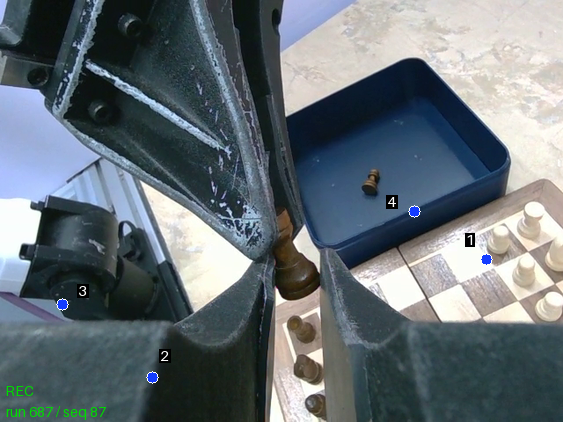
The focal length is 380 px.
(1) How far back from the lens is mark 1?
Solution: 29.8 centimeters
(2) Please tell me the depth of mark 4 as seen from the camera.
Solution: 31.2 centimeters
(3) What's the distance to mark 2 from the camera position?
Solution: 3.4 centimeters
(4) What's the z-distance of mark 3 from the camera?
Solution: 33.3 centimeters
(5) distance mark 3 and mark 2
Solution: 35.3 centimeters
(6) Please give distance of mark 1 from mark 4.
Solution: 6.8 centimeters
